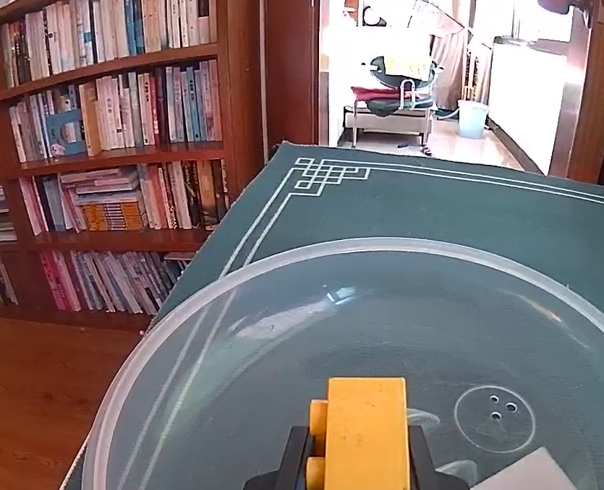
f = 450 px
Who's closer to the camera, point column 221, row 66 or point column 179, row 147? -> Point column 221, row 66, it seems.
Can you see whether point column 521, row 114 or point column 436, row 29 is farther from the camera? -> Point column 436, row 29 is further.
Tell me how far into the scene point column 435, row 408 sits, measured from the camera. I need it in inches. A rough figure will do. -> Point column 435, row 408 sits about 7 in away.
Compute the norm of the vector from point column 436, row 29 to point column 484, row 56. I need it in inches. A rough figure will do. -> Best guess: 20 in.
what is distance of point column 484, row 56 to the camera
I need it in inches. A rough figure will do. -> I'd say 145 in.
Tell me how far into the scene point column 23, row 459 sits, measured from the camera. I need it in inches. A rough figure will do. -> About 37 in from the camera.
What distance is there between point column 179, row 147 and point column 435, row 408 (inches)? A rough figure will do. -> Roughly 41 in.
